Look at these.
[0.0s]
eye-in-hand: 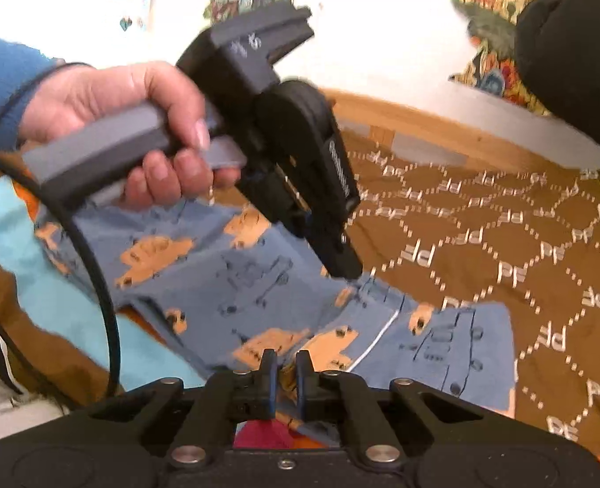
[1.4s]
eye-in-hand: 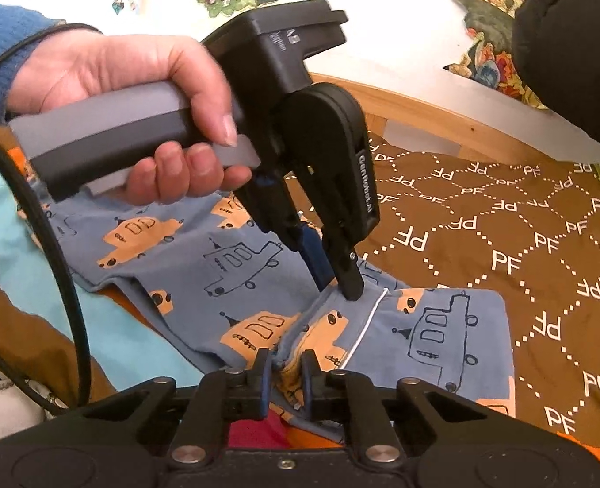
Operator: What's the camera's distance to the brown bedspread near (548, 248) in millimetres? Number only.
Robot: 279
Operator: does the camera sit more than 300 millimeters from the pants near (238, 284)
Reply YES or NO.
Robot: NO
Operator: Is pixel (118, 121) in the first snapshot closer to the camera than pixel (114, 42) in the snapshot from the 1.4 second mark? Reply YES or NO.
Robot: NO
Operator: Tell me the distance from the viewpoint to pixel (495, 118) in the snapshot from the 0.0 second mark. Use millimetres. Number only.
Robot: 537
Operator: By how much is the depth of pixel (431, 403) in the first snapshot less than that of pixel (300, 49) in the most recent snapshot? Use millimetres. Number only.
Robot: 69
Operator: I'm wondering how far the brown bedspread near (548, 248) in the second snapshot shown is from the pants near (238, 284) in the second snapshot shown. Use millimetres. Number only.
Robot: 312
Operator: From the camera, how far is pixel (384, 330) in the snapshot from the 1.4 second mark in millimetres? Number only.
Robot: 208
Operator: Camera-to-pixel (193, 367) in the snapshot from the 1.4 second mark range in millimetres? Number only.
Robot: 160
